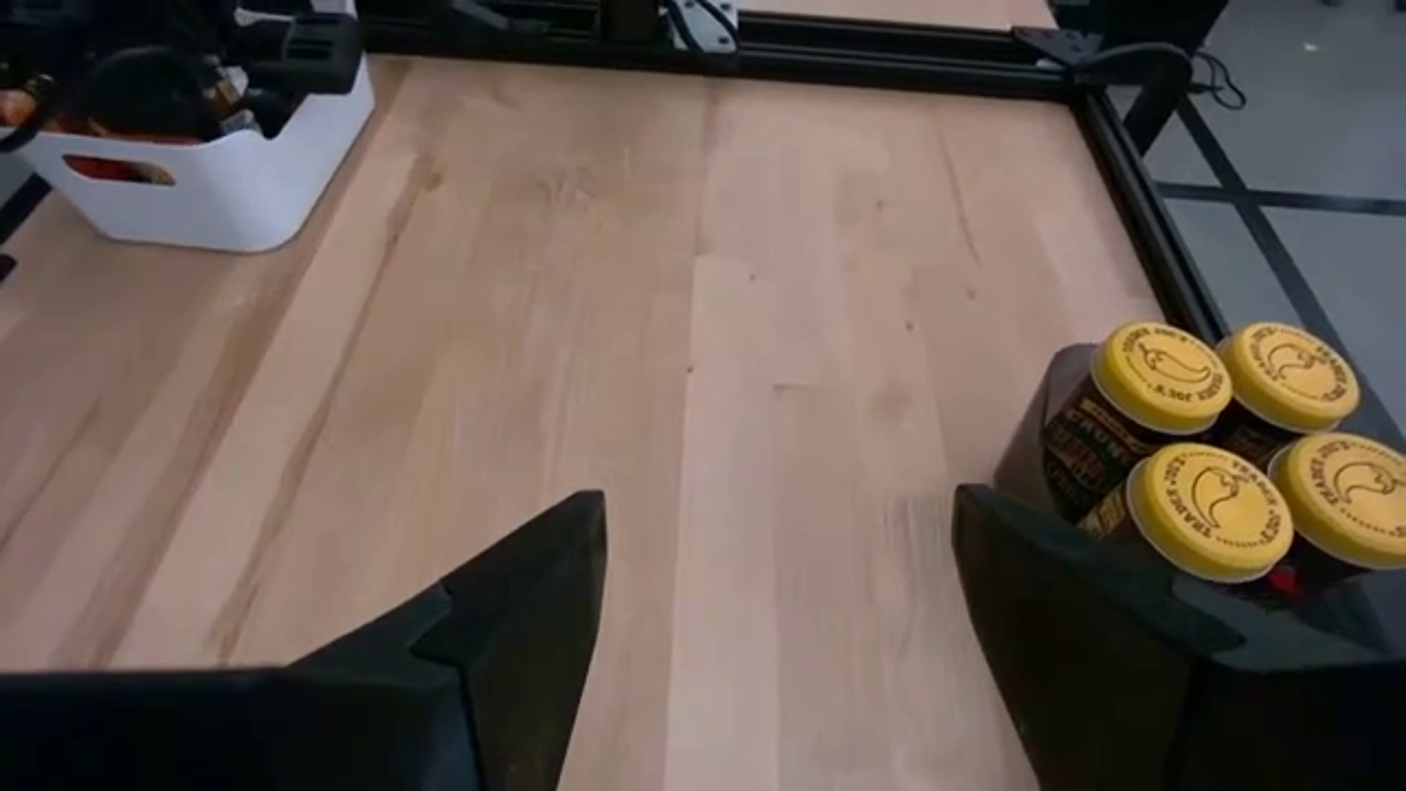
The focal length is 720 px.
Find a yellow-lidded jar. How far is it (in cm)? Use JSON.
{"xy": [1290, 376], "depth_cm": 27.7}
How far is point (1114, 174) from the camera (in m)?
0.521
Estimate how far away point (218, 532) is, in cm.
33.1
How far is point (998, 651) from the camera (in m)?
0.090
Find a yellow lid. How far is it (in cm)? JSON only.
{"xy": [1341, 473], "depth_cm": 25.1}
